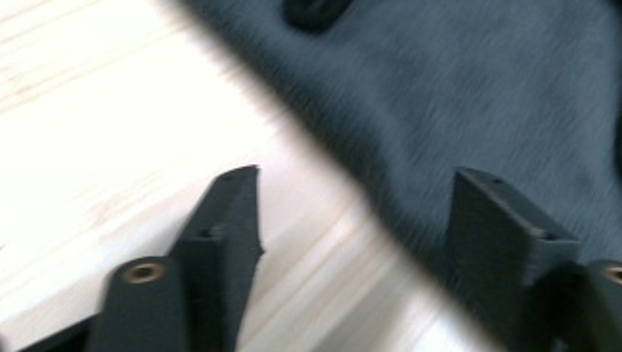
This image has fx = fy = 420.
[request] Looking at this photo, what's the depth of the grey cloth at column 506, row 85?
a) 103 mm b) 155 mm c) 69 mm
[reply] b) 155 mm
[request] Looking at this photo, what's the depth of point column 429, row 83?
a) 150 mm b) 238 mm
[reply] a) 150 mm
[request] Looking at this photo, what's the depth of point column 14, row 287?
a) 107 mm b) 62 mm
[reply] a) 107 mm
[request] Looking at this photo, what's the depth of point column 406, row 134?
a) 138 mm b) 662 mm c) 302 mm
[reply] a) 138 mm
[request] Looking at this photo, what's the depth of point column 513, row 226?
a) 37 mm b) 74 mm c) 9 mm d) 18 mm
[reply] b) 74 mm
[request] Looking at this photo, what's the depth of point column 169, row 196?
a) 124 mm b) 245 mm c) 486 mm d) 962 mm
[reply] a) 124 mm
